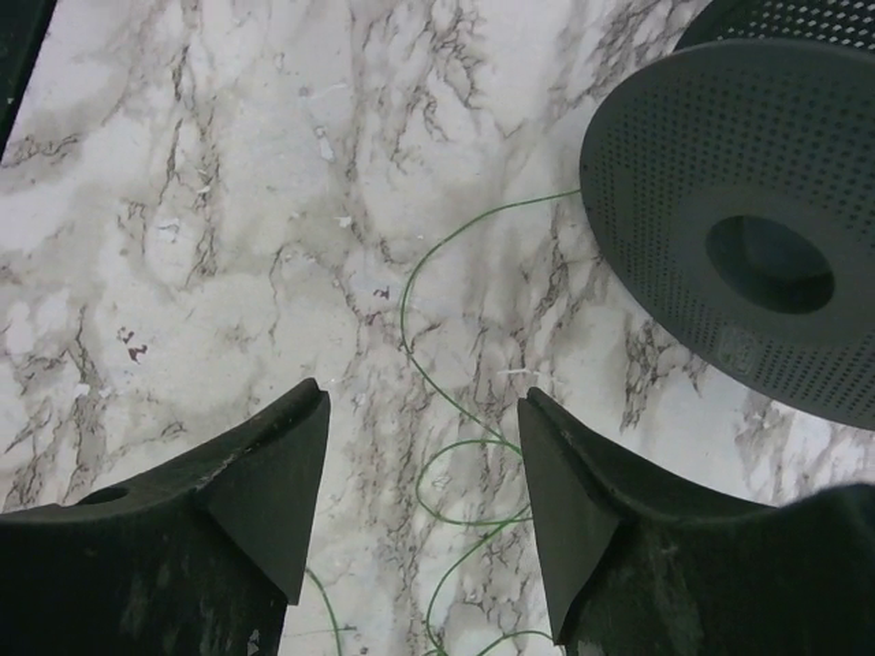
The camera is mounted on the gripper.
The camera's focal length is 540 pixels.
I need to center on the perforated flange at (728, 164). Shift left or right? Pretty sure it's right.
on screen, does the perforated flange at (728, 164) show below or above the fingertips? The perforated flange at (728, 164) appears above the fingertips in the frame.
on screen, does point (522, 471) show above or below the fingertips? In the photo, point (522, 471) is below the fingertips.
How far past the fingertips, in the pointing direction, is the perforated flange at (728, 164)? 9.6 cm from the fingertips.
